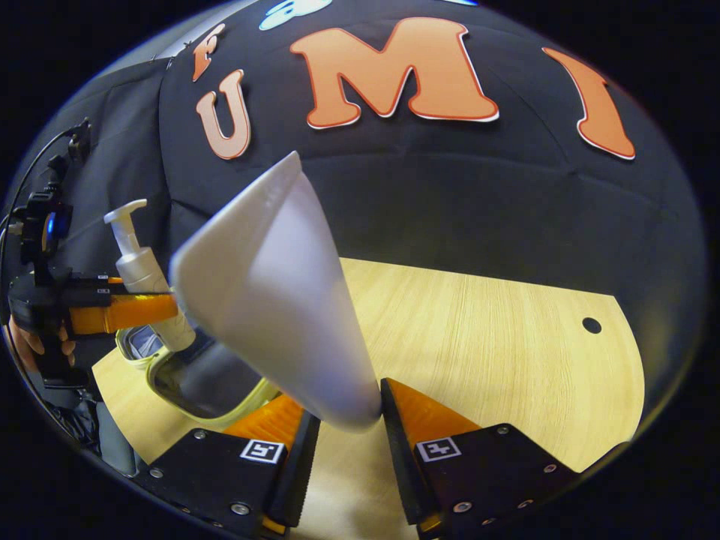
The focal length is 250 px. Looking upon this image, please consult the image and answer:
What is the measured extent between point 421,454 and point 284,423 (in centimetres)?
6.1

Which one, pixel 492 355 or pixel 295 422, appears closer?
pixel 295 422

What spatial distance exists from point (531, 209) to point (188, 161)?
99.0cm

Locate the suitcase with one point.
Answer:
[202, 390]

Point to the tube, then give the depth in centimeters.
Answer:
(273, 301), 6.2 centimeters

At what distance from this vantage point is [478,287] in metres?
0.480

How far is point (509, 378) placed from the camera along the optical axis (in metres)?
0.268

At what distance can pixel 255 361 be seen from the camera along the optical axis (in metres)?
0.057

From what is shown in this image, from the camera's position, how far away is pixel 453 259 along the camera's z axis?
0.537 metres

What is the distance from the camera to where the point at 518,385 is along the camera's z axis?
25.2 centimetres

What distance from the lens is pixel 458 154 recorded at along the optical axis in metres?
0.377

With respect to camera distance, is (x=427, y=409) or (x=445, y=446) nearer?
(x=445, y=446)

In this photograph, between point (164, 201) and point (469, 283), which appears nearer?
point (469, 283)

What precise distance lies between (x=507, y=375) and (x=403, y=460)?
301 mm

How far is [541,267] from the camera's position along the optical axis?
0.443 metres

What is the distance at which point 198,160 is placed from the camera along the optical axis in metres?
0.612

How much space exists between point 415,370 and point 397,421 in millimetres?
256

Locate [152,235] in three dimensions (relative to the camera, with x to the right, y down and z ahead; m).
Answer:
(-0.836, -0.193, 0.740)

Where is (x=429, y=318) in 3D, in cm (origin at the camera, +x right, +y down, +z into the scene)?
(12.6, 9.5, 42.4)
